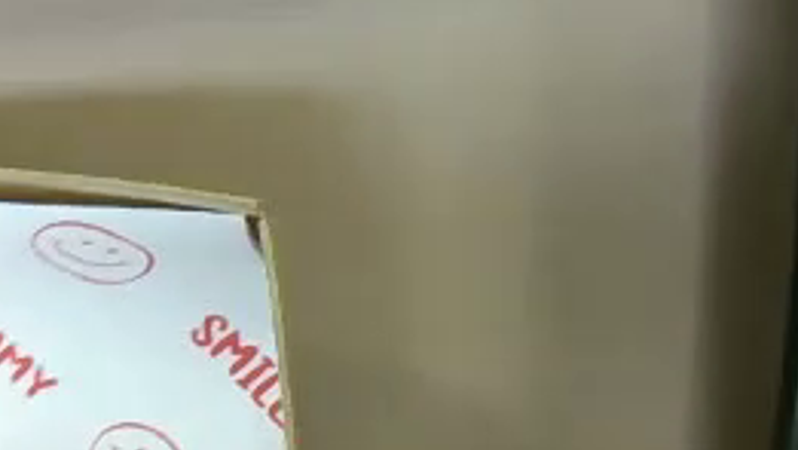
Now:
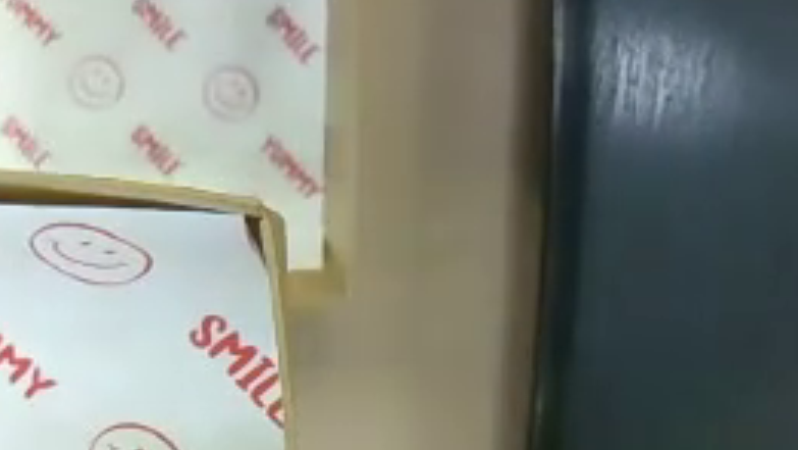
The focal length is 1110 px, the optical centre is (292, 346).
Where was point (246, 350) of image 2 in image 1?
moved
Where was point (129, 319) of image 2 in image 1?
moved
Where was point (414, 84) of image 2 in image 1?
out of view
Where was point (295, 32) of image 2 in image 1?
out of view
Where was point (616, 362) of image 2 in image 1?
out of view
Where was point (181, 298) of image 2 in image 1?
moved
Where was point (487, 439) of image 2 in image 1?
[676, 143]
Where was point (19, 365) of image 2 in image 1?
moved
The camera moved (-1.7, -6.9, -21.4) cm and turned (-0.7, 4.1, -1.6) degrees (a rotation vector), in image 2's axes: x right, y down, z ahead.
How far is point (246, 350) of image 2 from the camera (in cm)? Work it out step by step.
Match in image 1: it moved, so can't triangulate
Depth ~ 14.0 cm
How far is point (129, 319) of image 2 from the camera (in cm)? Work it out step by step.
Match in image 1: it moved, so can't triangulate
Depth ~ 14.0 cm
